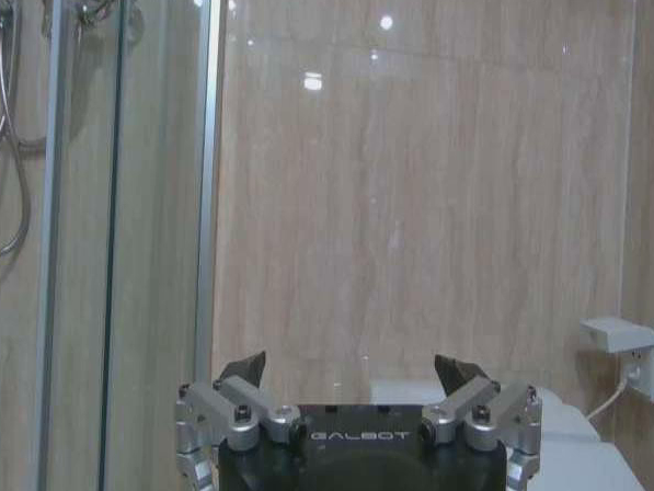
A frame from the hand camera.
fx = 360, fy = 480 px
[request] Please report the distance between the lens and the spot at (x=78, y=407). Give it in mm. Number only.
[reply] 423
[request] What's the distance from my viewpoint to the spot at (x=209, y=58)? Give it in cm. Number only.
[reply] 83.6
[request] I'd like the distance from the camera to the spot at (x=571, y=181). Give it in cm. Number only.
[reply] 91.3
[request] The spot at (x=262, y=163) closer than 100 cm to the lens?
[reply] Yes.
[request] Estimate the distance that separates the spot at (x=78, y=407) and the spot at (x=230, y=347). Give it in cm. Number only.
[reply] 40.8
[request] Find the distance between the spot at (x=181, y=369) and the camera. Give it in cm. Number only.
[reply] 75.7
